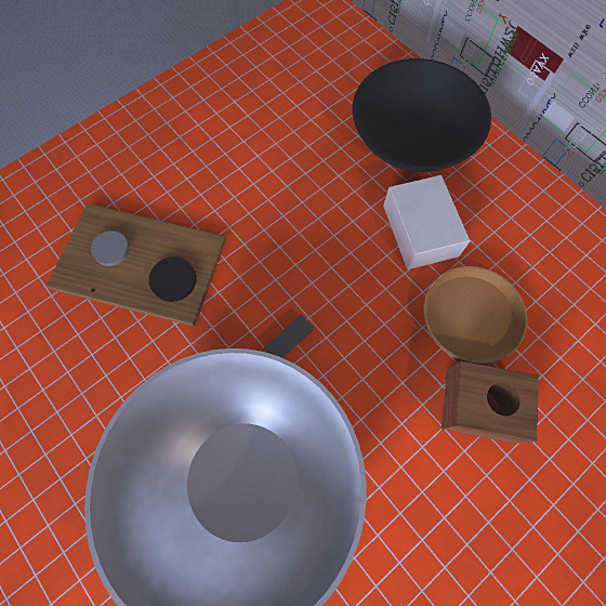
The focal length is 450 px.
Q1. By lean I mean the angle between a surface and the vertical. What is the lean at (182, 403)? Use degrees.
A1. 34 deg

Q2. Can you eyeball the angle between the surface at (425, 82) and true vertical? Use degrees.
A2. 39 deg

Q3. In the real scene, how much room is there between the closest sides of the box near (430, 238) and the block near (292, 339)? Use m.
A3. 0.119 meters

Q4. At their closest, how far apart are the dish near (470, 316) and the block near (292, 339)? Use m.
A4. 0.109 meters

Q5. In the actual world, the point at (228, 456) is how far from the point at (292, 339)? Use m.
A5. 0.122 meters

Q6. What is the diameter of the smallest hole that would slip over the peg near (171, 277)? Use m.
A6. 0.047 meters

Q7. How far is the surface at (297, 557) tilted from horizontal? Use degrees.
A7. 51 deg

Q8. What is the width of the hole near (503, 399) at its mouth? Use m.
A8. 0.028 meters

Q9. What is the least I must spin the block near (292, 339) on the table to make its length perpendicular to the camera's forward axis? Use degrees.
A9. 43 deg

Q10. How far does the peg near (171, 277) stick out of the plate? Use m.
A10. 0.007 meters

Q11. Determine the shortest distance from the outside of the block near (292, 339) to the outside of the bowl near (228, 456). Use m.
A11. 0.036 meters

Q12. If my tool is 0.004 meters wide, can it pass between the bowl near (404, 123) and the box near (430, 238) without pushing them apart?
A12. yes

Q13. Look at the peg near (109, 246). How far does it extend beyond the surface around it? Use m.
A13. 0.007 meters

